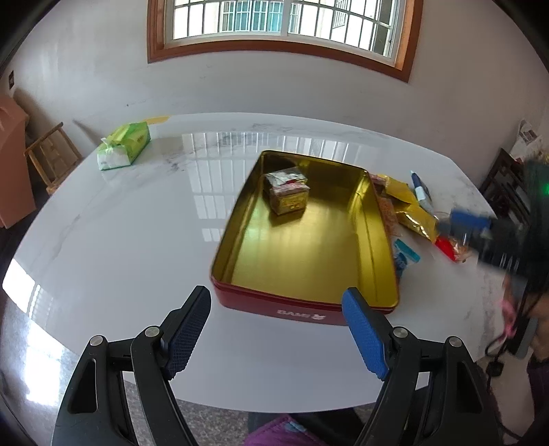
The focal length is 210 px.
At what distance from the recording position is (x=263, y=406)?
0.139 meters

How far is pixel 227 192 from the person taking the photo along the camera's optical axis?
1.045ft

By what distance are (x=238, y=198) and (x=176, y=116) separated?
0.552m

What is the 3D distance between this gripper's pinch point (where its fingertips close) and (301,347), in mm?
94

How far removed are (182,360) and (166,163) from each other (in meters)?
0.400

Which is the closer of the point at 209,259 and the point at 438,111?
the point at 209,259

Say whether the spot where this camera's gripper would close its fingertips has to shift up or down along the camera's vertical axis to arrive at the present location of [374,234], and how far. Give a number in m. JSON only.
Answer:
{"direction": "up", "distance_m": 0.032}

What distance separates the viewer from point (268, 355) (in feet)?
0.569

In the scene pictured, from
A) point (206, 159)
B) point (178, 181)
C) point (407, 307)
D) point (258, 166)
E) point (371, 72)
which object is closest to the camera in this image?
point (407, 307)

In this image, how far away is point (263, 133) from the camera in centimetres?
48.1

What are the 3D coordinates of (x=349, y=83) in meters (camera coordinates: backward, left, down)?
(-0.920, -0.419, -0.837)

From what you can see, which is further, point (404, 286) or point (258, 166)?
point (258, 166)

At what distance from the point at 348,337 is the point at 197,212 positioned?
0.250 m

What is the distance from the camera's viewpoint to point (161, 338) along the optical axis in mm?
66

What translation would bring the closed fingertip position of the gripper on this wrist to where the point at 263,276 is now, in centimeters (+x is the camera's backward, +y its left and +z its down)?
(-9.8, 1.3, 1.4)

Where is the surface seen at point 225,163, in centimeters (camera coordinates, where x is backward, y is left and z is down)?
(-37.6, 9.3, -12.9)

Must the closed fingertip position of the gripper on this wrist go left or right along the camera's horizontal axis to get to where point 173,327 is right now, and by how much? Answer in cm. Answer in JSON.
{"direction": "left", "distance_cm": 4.1}

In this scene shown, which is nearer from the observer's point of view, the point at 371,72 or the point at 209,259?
the point at 209,259

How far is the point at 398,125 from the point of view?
3.564ft

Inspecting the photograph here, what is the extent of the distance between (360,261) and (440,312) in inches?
5.53

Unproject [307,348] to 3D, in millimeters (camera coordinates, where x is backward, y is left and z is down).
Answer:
(-180, -31, 112)

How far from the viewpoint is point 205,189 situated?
32.2 centimetres

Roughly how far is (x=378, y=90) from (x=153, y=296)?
1386mm

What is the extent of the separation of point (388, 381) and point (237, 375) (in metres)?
0.155

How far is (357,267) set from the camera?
0.247m

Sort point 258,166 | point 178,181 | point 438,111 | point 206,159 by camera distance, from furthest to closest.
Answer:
point 438,111, point 206,159, point 178,181, point 258,166

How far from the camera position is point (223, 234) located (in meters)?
0.197
